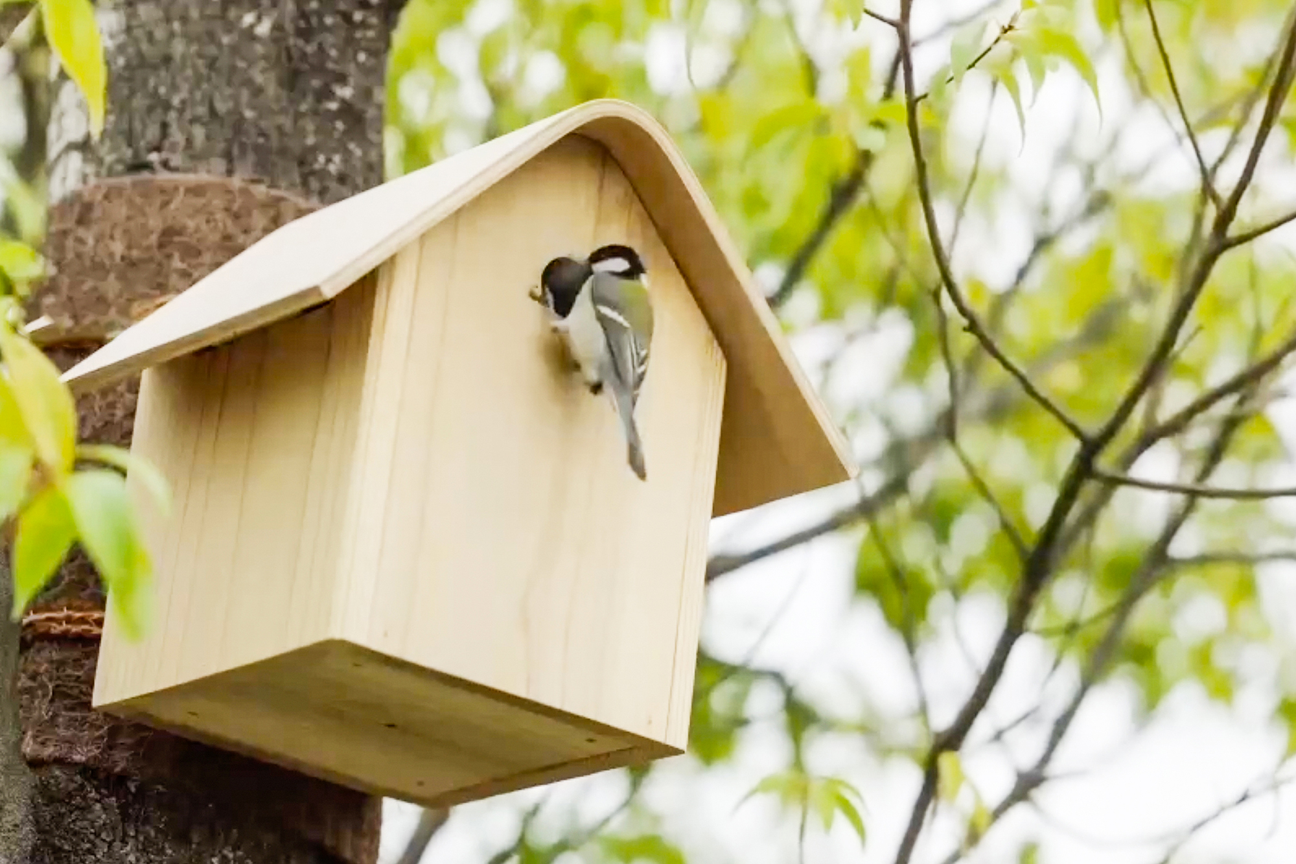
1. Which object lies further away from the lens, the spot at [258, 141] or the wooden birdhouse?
the spot at [258, 141]
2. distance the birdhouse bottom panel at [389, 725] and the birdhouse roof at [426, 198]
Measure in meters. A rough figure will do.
0.3 meters
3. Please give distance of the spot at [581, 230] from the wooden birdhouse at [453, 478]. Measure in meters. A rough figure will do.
0.2 meters
